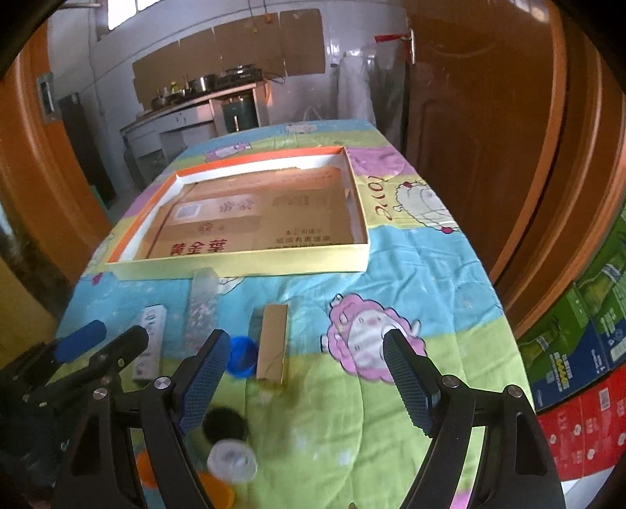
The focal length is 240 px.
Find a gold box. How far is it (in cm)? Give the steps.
Location: (273, 343)
Edges: (259, 343), (286, 344)
Apparent size = √((286 - 259)² + (344 - 343)²) = 27 px
Physical size ≈ 1.9 cm
Depth = focal length · physical size / apparent size = 240 · 1.9 / 27 = 16.9 cm
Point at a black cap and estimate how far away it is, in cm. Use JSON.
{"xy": [226, 423], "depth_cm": 12.6}
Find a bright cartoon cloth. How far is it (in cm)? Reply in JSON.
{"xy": [411, 282], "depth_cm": 20.0}
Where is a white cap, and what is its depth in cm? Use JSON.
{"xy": [233, 460], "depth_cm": 10.7}
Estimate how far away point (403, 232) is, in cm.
24.4
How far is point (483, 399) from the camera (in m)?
0.06
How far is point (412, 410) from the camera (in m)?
0.07
